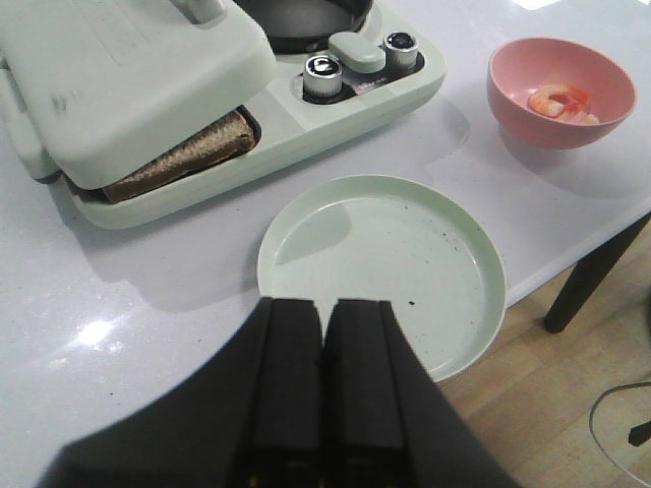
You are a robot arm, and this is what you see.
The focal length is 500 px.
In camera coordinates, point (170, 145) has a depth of 33.9 cm.
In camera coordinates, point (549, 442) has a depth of 107.3 cm.
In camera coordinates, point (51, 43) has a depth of 37.4 cm.
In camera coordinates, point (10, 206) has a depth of 41.2 cm.
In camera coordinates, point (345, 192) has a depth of 42.4 cm.
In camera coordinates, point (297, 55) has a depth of 46.1 cm.
